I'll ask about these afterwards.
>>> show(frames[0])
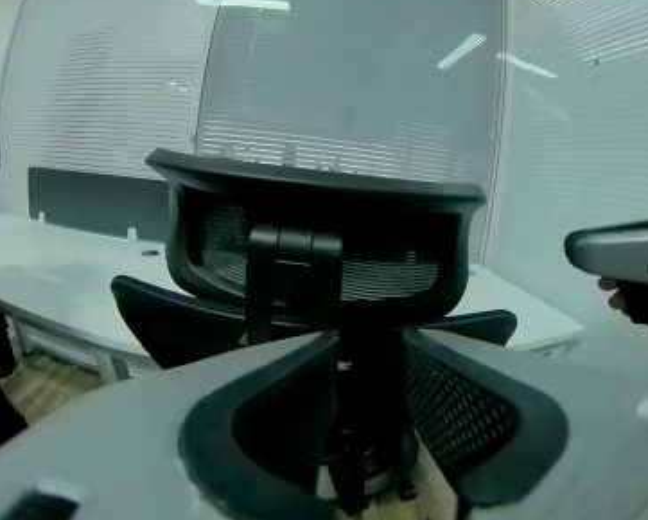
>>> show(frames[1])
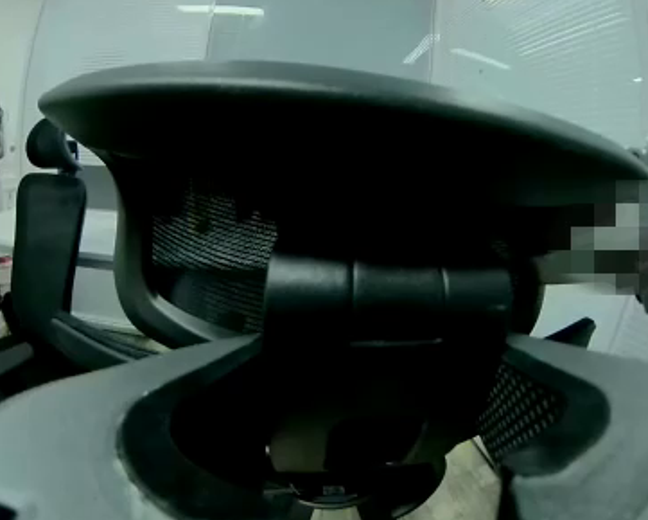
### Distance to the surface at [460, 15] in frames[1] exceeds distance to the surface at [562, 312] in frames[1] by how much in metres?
0.259 m

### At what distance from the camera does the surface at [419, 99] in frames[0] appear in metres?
0.905 m

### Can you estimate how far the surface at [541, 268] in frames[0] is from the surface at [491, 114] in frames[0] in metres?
0.700 m

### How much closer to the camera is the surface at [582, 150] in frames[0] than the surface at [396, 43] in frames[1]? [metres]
0.624 m

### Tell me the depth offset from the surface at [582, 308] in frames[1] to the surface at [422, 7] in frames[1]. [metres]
0.545 m

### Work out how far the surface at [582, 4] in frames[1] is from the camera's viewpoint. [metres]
0.327 m

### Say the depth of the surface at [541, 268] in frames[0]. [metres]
0.766 m

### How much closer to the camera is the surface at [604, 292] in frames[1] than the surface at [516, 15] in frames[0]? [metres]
0.205 m

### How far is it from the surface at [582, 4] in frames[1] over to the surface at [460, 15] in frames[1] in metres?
0.740 m

